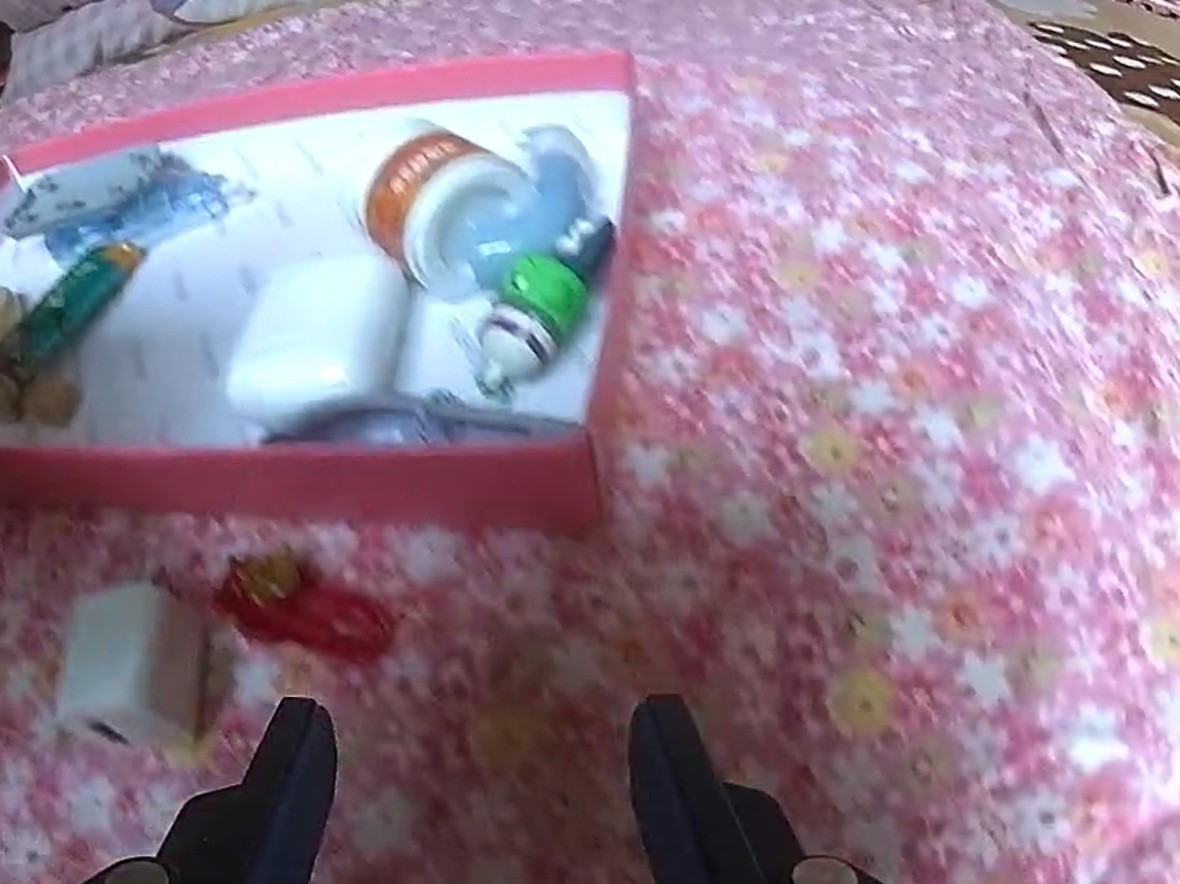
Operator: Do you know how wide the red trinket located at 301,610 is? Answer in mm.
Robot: 19 mm.
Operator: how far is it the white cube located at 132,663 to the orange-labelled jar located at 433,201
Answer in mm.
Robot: 130 mm.
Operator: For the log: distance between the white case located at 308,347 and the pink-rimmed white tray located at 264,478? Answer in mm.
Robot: 39 mm.
